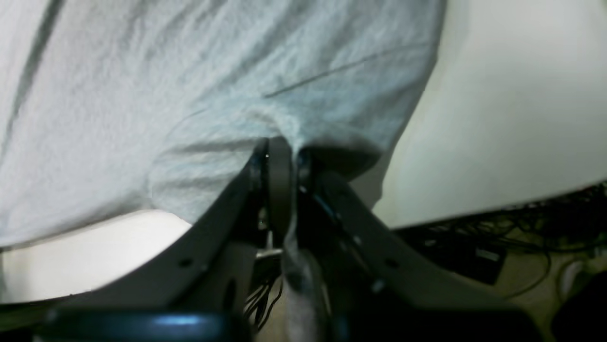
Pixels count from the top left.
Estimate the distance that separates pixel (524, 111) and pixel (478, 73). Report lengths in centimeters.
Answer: approx. 3.3 cm
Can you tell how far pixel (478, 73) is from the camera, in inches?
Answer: approx. 6.0 in
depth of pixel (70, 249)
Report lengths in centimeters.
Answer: approx. 24.4 cm
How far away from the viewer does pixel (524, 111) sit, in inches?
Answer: approx. 5.7 in
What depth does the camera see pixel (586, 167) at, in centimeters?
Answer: approx. 13.6 cm
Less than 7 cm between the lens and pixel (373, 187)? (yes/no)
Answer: no
